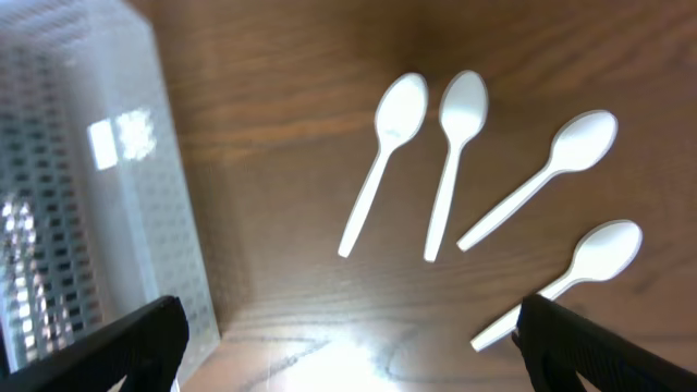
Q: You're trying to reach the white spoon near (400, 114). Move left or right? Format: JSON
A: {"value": "right"}
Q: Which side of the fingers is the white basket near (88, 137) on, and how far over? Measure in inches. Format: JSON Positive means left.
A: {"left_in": 9.9}
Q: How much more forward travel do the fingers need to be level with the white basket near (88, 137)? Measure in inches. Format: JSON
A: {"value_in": 10.2}
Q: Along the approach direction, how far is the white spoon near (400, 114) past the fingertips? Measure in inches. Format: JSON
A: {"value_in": 9.2}
